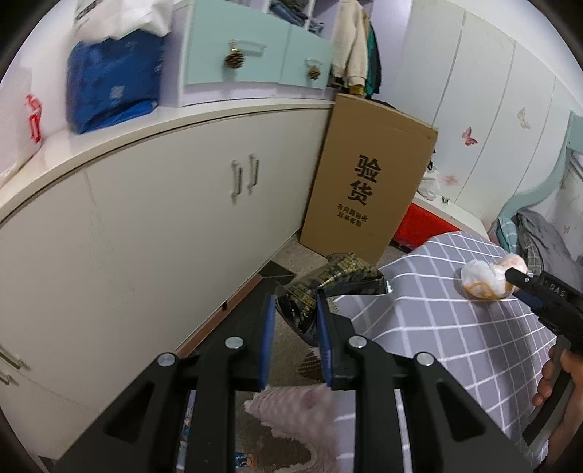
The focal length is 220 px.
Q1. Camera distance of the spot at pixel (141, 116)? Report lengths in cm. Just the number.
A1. 33.4

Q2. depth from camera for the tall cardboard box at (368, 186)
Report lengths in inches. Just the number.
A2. 35.6

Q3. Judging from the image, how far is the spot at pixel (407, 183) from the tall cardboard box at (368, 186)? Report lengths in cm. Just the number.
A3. 17.1

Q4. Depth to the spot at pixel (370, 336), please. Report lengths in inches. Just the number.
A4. 7.0

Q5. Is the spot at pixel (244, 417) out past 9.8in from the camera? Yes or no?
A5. Yes

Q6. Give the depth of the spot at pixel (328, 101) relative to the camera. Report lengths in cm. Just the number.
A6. 83.4

